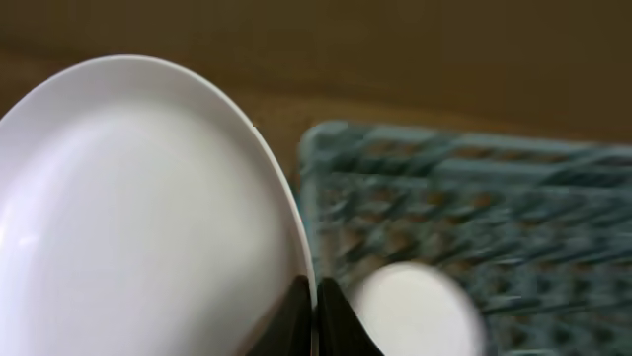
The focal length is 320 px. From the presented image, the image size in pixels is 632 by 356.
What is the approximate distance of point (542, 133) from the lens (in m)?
0.506

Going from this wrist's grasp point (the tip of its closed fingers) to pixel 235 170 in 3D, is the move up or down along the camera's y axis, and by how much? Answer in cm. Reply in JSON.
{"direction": "up", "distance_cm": 3.7}

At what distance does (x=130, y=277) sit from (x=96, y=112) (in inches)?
2.41

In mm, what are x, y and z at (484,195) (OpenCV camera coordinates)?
(217, 23, 404)

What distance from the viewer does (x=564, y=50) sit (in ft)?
1.298

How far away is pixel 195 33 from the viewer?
0.388m

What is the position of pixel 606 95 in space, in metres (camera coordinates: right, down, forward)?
(0.428, -0.118, 0.462)

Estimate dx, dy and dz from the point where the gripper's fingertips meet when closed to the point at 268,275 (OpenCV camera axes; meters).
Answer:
(-0.014, -0.004, 0.004)

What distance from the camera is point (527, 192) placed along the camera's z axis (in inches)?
16.34

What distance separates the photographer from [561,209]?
0.408m

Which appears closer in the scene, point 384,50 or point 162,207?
point 162,207

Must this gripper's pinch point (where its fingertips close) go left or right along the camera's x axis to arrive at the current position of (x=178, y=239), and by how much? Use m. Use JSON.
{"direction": "left", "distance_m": 0.043}

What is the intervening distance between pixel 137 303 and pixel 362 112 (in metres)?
0.411

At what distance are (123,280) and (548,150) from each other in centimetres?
42.3

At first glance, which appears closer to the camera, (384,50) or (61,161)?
(61,161)

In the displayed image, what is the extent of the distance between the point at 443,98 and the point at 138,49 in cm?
43.2

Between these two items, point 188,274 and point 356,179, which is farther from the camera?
point 356,179

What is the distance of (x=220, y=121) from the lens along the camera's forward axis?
109 mm

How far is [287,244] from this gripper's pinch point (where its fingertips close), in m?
0.016

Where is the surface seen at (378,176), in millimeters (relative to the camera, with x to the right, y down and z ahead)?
(80, 0, 392)

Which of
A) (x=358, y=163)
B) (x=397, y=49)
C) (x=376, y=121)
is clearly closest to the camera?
(x=358, y=163)

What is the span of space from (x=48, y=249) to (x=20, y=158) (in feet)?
0.110

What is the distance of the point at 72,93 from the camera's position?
112mm

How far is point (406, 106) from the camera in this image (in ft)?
1.593

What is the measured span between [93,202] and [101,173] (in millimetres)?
10

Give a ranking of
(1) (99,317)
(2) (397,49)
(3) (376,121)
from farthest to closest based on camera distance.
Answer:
(3) (376,121)
(2) (397,49)
(1) (99,317)

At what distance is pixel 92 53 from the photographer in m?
0.422
